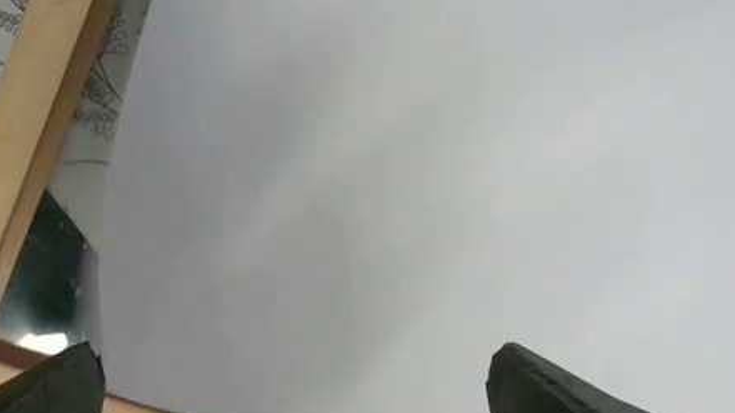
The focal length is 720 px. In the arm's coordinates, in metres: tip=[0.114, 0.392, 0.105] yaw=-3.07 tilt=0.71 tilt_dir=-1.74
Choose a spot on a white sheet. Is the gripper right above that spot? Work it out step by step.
White sheet: at (562, 107)
Where the gripper would land: (236, 274)
Gap right in the image ≈ 0.119 m
Gap up in the image ≈ 0.056 m
Image right, in the arm's axes = (cos(yaw), sin(yaw)) = (cos(-3.07), sin(-3.07)) = (-0.997, -0.072)
Image up, in the arm's axes = (-sin(yaw), cos(yaw)) = (0.072, -0.997)
Move = gap right × image right + gap up × image up = 0.119 × (-0.997, -0.072) + 0.056 × (0.072, -0.997) = (-0.115, -0.064) m
Goal = tip + move = (0.114, 0.392) + (-0.115, -0.064) = (-0.001, 0.328) m
Length of the move = √((-0.115)² + (-0.064)²) = 0.132 m
Lined up (within 0.02 m)? 0.132 ≥ 0.02, so no
